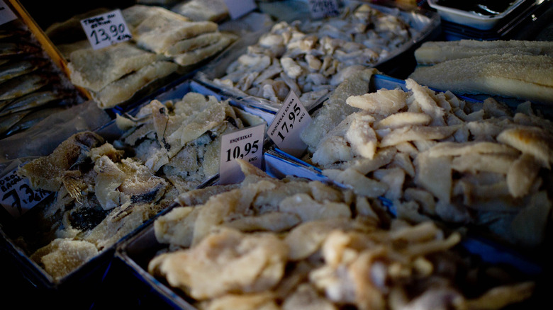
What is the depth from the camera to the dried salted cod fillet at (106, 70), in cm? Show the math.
Opposite edges: (69, 70), (157, 57)
Actual size across the line of sight ≈ 17.4 cm
Size in the image = √((157 − 69)² + (70 − 57)²) = 89 px
Focal length ≈ 460 px
Distance from the camera = focal length × actual size ÷ size in the image = 460 × 17.4 ÷ 89 = 89.9 cm
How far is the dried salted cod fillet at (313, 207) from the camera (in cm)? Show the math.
Opposite edges: (282, 201), (349, 217)
Actual size across the line of sight ≈ 8.7 cm
Size in the image = √((349 − 282)² + (217 − 201)²) = 69 px
Distance from the camera = focal length × actual size ÷ size in the image = 460 × 8.7 ÷ 69 = 58.0 cm
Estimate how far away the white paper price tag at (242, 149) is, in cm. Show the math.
Opposite edges: (240, 130), (240, 182)
Actual size across the line of sight ≈ 7.8 cm
Size in the image = 182 − 130 = 52 px
Distance from the camera = focal length × actual size ÷ size in the image = 460 × 7.8 ÷ 52 = 69.0 cm
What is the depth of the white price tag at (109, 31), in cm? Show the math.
Opposite edges: (85, 35), (126, 23)
Actual size across the line of sight ≈ 8.5 cm
Size in the image = √((126 − 85)² + (35 − 23)²) = 43 px
Distance from the camera = focal length × actual size ÷ size in the image = 460 × 8.5 ÷ 43 = 90.9 cm
